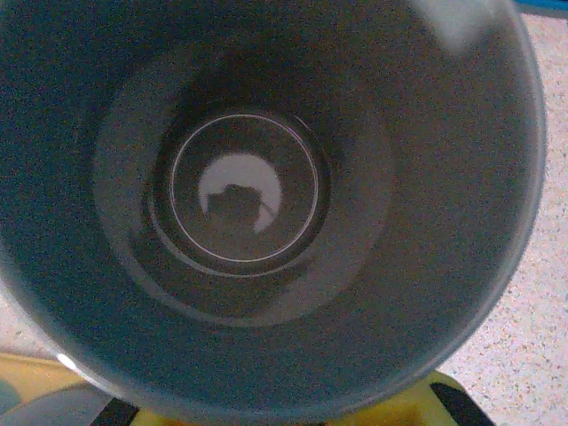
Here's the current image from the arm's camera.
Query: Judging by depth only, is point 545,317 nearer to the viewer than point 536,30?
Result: yes
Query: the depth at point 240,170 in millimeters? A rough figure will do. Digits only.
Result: 148
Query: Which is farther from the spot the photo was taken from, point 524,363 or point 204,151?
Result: point 524,363
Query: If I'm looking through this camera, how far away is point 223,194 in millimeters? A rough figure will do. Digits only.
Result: 147
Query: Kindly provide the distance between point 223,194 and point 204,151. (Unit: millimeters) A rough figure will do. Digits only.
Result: 20
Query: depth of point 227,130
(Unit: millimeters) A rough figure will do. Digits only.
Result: 148
